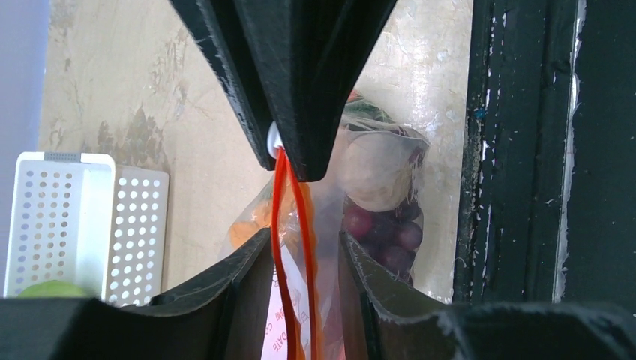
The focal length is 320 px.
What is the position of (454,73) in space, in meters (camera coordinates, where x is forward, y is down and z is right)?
(0.298, -0.099, 0.122)

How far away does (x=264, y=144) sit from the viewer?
10.8 centimetres

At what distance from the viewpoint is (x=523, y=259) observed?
26.6 centimetres

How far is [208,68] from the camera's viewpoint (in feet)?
1.372

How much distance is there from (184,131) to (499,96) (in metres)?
0.371

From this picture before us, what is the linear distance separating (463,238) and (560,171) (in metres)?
0.093

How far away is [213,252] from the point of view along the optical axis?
1.313 feet

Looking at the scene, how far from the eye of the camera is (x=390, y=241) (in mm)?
216

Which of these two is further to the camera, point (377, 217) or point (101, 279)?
point (101, 279)

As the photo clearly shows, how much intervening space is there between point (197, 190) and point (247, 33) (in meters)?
0.371

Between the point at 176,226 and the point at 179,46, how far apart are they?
0.244 meters

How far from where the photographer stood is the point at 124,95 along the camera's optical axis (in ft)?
1.586

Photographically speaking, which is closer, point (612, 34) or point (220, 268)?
point (220, 268)

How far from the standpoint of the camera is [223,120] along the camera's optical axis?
403mm

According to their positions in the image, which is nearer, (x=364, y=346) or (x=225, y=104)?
(x=364, y=346)

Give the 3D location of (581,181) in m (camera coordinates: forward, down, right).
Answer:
(0.248, 0.000, 0.201)

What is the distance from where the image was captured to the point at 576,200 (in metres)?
0.249

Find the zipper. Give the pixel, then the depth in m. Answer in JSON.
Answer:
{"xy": [278, 196], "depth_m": 0.116}
